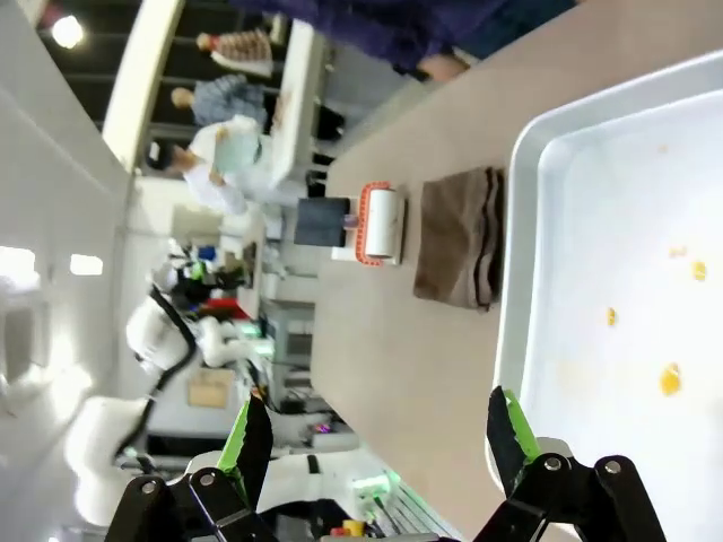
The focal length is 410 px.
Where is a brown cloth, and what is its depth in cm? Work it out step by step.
Position in the image: (460, 220)
Opposite edges: (453, 305), (464, 173)
Span in pixels = sqrt((464 - 453)^2 + (305 - 173)^2) = 132 px
Real span ≈ 16.0 cm
Depth = focal length * real span / span in pixels = 410 * 16.0 / 132 = 49.7 cm
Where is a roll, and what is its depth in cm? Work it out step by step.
Position in the image: (382, 200)
Opposite edges: (379, 258), (384, 190)
Span in pixels = sqrt((384 - 379)^2 + (258 - 190)^2) = 68 px
Real span ≈ 10.4 cm
Depth = focal length * real span / span in pixels = 410 * 10.4 / 68 = 62.7 cm
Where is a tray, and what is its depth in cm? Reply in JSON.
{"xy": [616, 200], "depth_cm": 28.9}
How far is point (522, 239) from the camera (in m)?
0.375
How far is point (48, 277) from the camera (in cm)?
272.6
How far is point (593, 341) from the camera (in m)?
0.303
